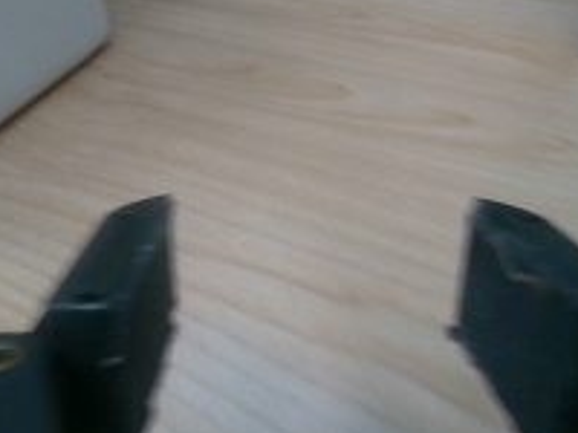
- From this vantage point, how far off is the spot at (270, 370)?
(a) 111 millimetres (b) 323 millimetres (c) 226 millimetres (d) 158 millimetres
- d
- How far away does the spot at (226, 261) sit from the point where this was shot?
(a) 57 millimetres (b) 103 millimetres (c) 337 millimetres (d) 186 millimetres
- d
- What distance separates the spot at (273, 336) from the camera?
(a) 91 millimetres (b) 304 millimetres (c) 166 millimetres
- c
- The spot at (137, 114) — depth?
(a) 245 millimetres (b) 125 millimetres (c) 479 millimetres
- a
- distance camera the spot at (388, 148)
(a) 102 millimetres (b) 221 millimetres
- b
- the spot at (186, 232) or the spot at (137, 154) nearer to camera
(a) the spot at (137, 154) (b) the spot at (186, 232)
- b
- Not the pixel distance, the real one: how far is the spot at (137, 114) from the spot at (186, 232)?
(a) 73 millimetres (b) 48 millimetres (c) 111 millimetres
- a
